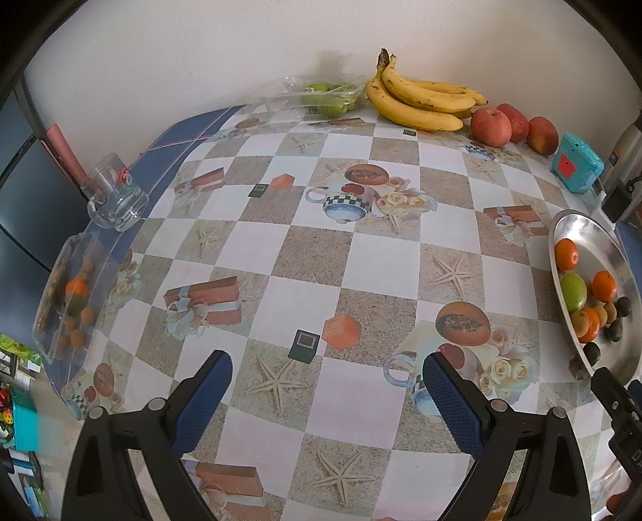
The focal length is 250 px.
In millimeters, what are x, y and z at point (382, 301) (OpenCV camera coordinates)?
(48, 16, 202)

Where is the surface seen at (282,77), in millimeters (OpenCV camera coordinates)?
(-94, -451, 396)

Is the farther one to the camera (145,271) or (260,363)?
(145,271)

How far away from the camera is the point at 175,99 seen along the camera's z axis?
1.490 feet

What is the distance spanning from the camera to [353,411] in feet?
0.537

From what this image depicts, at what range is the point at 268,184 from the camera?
0.289 m

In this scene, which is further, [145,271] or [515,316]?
[145,271]

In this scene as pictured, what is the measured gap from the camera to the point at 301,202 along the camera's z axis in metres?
0.267

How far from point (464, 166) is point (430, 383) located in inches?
11.90

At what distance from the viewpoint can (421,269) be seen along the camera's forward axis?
21.2 cm

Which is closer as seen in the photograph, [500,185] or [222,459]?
[222,459]

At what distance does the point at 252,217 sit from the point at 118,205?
0.252 m

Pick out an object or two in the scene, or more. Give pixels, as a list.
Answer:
- glass mug (114, 196)
- steel tray (618, 265)

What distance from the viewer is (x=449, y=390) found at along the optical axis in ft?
0.258

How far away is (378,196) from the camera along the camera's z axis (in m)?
0.258

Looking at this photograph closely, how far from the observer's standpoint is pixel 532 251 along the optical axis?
8.02 inches

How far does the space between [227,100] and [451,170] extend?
551 mm
